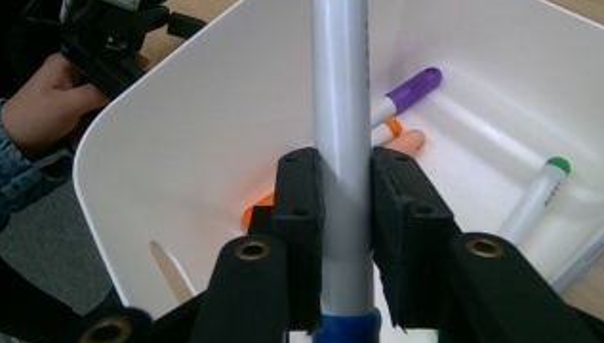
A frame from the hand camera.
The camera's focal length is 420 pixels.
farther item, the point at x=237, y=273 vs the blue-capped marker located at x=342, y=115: the blue-capped marker located at x=342, y=115
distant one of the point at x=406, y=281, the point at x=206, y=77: the point at x=206, y=77
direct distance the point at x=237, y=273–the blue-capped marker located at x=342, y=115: 4.6 centimetres
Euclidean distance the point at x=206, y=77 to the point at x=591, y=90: 22.3 centimetres
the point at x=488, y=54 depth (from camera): 28.1 centimetres
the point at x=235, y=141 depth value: 26.3 centimetres
